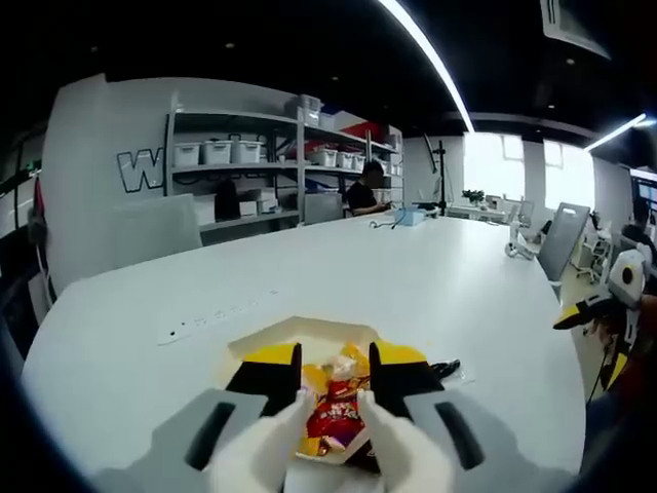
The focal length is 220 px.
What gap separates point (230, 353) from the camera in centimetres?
22.2

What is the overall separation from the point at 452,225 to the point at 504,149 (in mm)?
4720

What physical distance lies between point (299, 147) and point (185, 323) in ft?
7.74

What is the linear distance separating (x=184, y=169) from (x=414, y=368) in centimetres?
198.8

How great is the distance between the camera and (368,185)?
222.6 centimetres

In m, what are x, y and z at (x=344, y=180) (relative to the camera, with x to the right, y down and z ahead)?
(0.216, -1.211, 3.777)

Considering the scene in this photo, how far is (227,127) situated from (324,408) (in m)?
2.73

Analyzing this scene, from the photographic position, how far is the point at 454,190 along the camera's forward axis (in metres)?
4.73

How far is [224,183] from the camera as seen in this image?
212.1 centimetres

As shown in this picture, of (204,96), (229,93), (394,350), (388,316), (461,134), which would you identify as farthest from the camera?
(461,134)

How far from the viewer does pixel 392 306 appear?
380 mm

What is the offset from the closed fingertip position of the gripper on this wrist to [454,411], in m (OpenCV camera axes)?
(0.040, 0.000, -0.080)

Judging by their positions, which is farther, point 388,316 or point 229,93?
point 229,93

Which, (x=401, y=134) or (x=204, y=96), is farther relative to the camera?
(x=401, y=134)

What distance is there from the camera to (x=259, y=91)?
2.35m

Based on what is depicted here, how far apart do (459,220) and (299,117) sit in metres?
2.03

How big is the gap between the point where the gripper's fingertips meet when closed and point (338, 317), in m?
0.24

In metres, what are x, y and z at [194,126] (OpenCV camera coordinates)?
(-1.475, -1.290, 1.700)

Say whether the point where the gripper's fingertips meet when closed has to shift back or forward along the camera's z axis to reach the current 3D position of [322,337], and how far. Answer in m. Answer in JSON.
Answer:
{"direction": "forward", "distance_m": 0.159}

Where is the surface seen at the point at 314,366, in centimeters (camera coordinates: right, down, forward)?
(-2.0, 13.2, 21.5)

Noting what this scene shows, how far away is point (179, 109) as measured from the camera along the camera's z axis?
47.85 inches

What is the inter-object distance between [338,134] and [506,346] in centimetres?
306.3

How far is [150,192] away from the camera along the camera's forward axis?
1.61 m

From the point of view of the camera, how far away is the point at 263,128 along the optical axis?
91.61 inches

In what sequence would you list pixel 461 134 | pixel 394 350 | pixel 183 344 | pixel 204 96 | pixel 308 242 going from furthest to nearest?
1. pixel 461 134
2. pixel 204 96
3. pixel 308 242
4. pixel 183 344
5. pixel 394 350

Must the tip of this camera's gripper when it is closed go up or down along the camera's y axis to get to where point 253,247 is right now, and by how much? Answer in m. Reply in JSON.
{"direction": "up", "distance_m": 0.052}

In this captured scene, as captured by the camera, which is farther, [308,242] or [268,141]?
[268,141]
